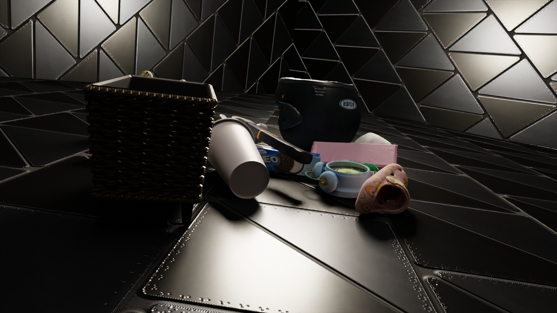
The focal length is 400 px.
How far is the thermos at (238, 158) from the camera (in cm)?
86.9
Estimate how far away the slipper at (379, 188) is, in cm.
81.1
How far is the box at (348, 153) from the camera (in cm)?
107.9
